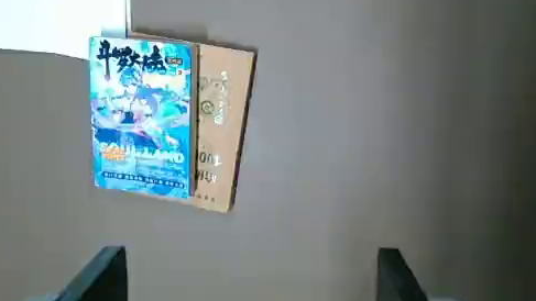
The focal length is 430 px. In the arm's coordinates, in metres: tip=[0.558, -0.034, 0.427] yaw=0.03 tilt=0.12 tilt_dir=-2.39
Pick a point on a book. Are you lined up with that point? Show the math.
Book: at (141, 79)
Going straight down, the gripper lands at: (306, 87)
Gap right in the image ≈ -0.212 m
Gap up in the image ≈ 0.014 m
Image right, in the arm's axes = (cos(yaw), sin(yaw)) = (cos(0.03), sin(0.03)) = (1.000, 0.030)
Image up, in the arm's axes = (-sin(yaw), cos(yaw)) = (-0.030, 1.000)
Move = gap right × image right + gap up × image up = -0.212 × (1.000, 0.030) + 0.014 × (-0.030, 1.000) = (-0.212, 0.008) m
New position = tip + move = (0.558, -0.034) + (-0.212, 0.008) = (0.346, -0.026) m
Distance to move = √((-0.212)² + 0.008²) = 0.212 m
Lined up (within 0.02 m)? 0.212 ≥ 0.02, so no
